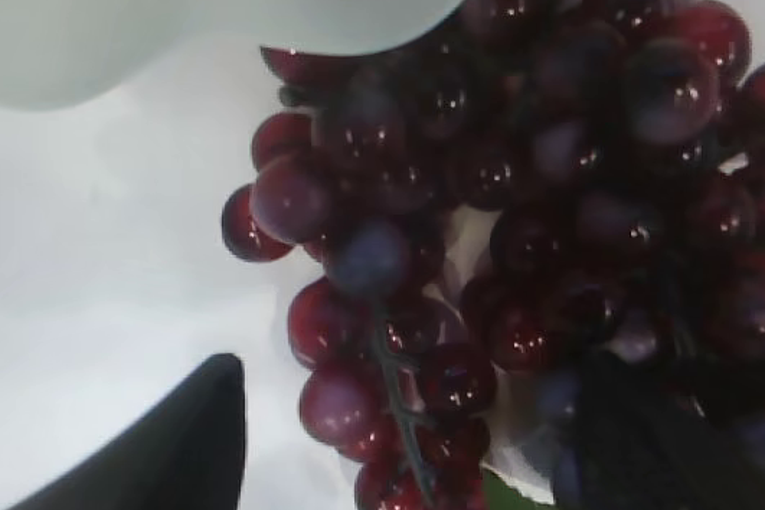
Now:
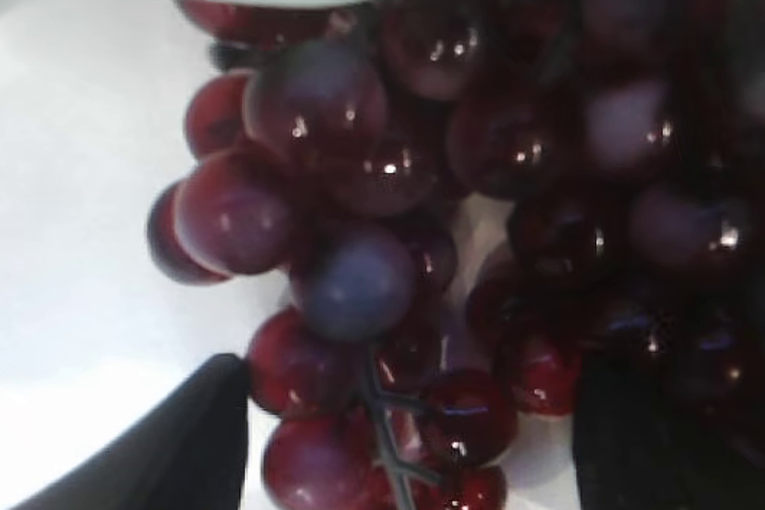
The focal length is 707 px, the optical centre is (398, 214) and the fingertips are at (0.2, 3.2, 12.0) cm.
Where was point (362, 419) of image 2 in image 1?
[375, 373]
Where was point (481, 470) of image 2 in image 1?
[471, 419]
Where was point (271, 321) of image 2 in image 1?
[307, 288]
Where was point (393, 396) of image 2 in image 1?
[399, 357]
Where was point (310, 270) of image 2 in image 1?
[338, 247]
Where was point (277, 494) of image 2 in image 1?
[310, 423]
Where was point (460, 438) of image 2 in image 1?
[454, 393]
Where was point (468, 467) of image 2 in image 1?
[461, 415]
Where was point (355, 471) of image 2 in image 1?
[369, 408]
